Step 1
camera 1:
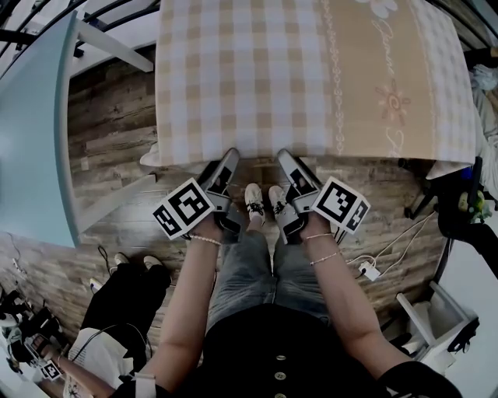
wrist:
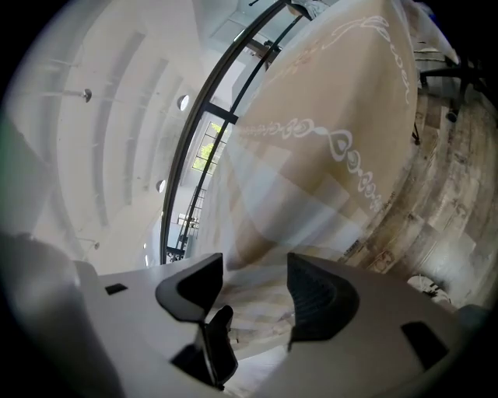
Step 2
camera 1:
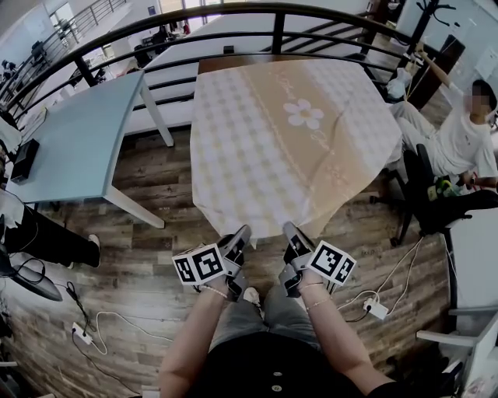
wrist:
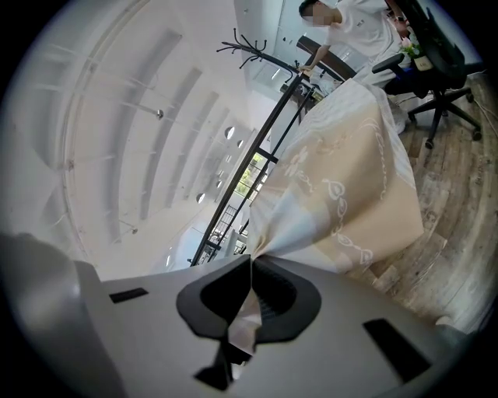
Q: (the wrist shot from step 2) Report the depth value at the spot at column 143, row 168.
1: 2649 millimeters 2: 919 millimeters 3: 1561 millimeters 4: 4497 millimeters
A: 1: 2649 millimeters
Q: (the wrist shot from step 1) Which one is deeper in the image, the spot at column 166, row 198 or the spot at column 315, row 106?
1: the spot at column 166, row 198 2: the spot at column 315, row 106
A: 1: the spot at column 166, row 198
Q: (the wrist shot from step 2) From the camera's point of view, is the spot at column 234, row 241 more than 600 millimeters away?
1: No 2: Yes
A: 2: Yes
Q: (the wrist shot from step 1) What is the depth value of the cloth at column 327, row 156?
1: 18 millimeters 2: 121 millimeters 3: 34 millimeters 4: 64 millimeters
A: 4: 64 millimeters
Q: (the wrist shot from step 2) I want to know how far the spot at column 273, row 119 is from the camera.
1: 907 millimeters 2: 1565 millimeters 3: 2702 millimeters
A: 1: 907 millimeters
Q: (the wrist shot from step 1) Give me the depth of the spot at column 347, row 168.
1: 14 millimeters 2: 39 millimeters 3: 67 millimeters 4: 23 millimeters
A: 3: 67 millimeters
